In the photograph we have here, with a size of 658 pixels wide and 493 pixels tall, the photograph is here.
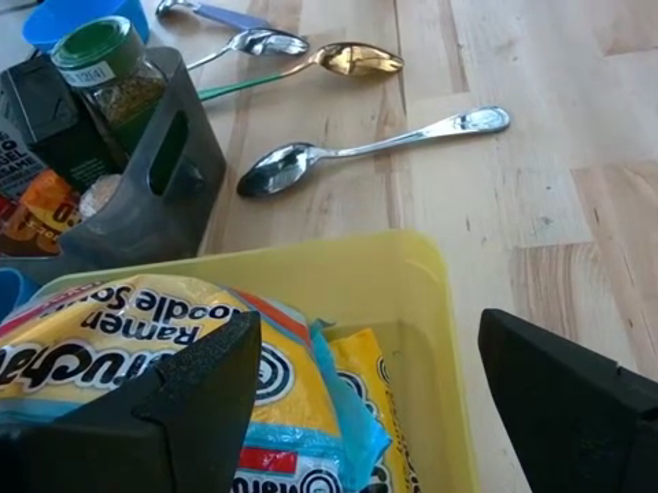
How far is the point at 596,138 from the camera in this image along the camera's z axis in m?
0.255

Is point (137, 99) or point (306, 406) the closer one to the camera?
point (306, 406)

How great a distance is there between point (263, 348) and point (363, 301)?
7.9 centimetres

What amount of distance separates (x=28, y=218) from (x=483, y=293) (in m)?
0.265

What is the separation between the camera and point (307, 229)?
0.269m

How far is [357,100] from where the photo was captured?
0.325 meters

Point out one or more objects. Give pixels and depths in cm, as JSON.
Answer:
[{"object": "yellow bin", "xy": [348, 256], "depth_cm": 18.4}, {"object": "green-lidded jar", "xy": [95, 49], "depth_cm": 22.3}]

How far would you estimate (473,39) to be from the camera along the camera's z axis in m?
0.331

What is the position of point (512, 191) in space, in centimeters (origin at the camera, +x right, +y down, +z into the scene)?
(10.3, -3.1, 25.0)

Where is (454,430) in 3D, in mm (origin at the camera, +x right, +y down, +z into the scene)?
(52, 77, 184)

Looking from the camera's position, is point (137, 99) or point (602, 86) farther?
point (602, 86)

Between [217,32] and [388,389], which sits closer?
[388,389]

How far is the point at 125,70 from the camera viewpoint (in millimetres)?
231

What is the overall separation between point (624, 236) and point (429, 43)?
20.8 centimetres

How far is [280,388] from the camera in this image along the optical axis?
5.01 inches

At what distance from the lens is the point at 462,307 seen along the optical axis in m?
0.219

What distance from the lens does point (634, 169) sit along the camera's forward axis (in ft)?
0.782

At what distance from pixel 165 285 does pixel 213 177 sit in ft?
0.539
